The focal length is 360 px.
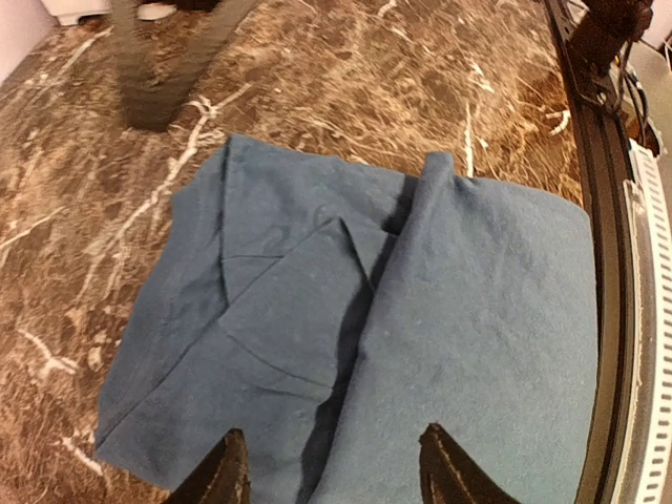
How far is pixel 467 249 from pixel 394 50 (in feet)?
0.736

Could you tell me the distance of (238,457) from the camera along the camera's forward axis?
0.273ft

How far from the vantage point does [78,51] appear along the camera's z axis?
1.063ft

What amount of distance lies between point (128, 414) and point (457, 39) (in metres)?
0.447

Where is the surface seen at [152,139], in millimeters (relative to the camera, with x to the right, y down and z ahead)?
(-146, -96, 267)

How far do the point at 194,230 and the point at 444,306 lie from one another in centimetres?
16.2

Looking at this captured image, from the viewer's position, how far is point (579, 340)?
178 mm

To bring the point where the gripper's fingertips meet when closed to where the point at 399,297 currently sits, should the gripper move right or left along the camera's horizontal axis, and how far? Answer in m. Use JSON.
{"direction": "right", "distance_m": 0.036}

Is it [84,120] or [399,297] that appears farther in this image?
[84,120]

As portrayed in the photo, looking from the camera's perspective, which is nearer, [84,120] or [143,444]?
[143,444]

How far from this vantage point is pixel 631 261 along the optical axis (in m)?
0.235

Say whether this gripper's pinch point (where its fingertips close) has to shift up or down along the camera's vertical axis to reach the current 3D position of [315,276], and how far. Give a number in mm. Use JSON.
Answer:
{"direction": "up", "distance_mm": 40}

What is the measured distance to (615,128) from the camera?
297mm

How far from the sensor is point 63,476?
168 millimetres

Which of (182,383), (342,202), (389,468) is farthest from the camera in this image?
(342,202)

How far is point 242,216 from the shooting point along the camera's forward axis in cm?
22.4

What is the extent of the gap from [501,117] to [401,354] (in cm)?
24.0

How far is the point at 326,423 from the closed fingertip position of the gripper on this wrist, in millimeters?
102

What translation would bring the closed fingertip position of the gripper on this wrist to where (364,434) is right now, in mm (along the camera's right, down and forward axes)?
(16, 35, 70)

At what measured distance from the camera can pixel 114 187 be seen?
25.0cm

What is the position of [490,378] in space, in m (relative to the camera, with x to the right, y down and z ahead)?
(0.089, 0.068, 0.175)

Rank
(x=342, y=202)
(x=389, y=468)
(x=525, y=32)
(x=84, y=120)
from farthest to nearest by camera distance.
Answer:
(x=525, y=32) > (x=84, y=120) > (x=342, y=202) > (x=389, y=468)

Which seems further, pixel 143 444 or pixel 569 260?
pixel 569 260

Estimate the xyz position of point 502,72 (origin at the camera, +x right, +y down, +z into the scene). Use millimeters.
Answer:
(183, -188, 313)

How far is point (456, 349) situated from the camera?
0.182 metres

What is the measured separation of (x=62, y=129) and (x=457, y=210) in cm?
36.2

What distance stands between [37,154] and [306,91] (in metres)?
0.270
